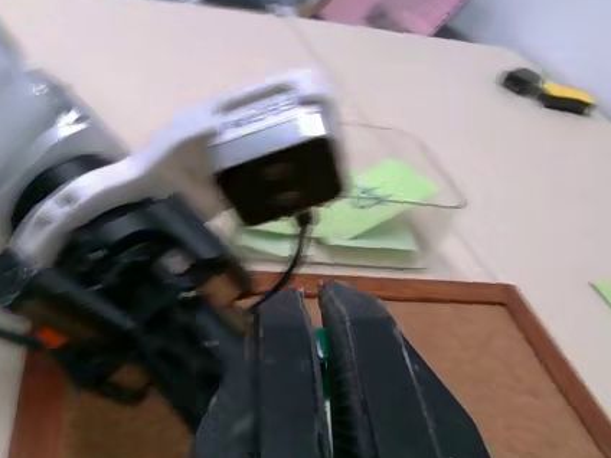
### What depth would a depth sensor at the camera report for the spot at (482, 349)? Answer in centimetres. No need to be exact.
About 33 centimeters.

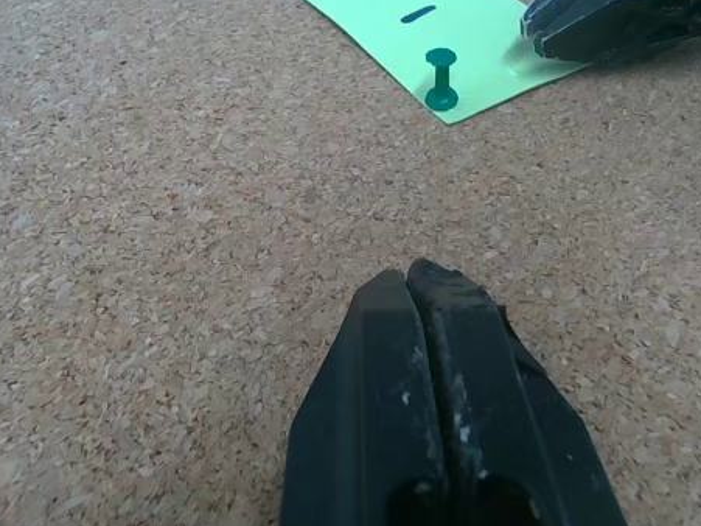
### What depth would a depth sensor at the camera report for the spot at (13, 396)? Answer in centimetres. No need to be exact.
About 10 centimeters.

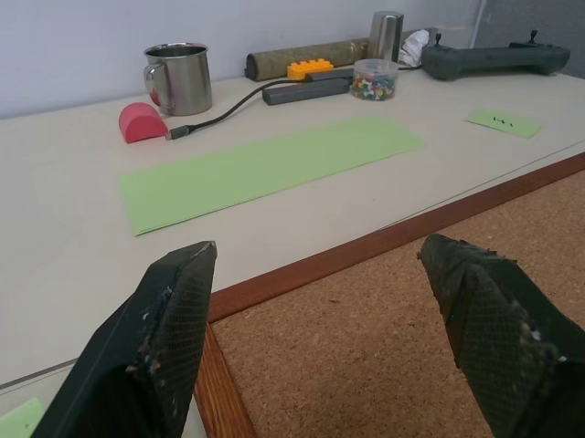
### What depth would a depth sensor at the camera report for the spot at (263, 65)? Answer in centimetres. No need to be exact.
About 56 centimeters.

